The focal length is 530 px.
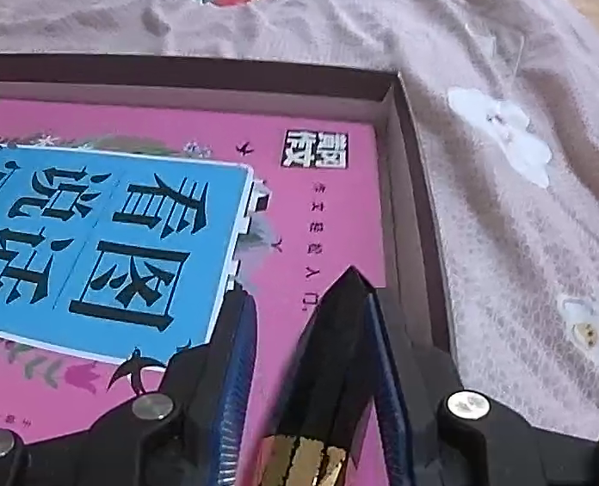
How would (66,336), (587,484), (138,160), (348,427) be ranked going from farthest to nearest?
(138,160) → (66,336) → (348,427) → (587,484)

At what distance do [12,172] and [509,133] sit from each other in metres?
0.279

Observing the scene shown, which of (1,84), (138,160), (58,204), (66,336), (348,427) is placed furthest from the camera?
(1,84)

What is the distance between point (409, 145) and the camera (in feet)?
0.722

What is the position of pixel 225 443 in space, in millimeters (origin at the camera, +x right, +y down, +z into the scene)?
(-12, 32, 79)

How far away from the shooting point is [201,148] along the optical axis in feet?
0.833

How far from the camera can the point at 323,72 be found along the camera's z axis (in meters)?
0.264

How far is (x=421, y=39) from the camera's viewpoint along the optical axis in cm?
37.4

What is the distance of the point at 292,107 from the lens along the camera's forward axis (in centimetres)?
27.5

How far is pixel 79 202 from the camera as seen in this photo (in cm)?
21.7

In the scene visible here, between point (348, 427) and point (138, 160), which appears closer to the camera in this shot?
point (348, 427)

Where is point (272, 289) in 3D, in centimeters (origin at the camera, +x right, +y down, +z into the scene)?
(-1.0, 1.7, 18.9)

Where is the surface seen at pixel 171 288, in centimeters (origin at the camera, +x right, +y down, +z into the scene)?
(-4.6, 1.7, 18.7)

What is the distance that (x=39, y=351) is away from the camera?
0.161 metres

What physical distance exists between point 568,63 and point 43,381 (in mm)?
366

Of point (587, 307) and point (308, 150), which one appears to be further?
point (308, 150)

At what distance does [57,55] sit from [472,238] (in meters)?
0.244

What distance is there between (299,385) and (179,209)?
108 mm

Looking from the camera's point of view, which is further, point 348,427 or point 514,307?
point 514,307

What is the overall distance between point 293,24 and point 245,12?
0.042 m

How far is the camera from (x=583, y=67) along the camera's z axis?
326 millimetres

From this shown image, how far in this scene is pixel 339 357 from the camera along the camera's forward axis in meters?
0.144
